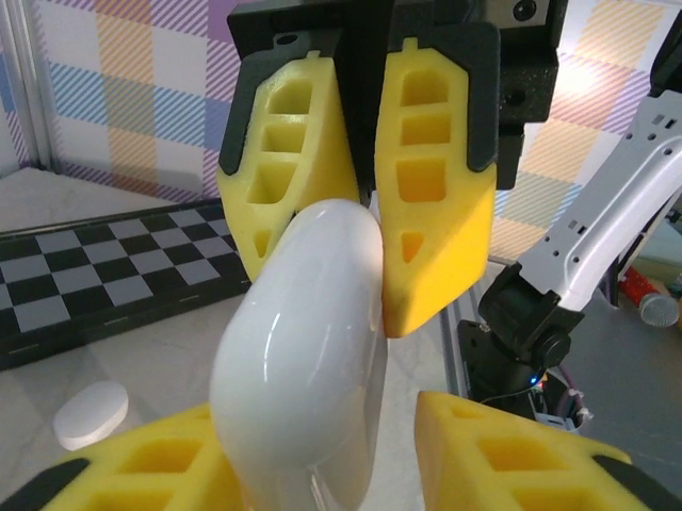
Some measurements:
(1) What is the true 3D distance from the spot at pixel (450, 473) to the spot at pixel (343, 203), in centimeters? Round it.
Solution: 5 cm
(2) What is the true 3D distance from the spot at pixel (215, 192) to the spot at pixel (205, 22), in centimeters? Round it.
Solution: 28 cm
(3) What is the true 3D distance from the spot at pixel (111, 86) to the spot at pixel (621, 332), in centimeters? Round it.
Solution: 91 cm
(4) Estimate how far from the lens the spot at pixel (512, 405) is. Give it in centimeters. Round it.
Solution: 45 cm
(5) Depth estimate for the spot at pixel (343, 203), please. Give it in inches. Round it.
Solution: 3 in
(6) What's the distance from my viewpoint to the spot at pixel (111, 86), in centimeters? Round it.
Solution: 69 cm
